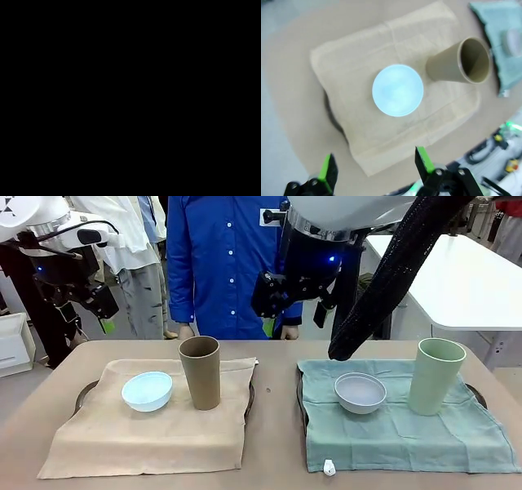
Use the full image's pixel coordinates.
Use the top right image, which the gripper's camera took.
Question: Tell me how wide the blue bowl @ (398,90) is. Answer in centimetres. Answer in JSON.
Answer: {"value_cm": 11.6}

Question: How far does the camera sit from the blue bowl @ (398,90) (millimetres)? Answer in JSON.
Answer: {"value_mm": 330}

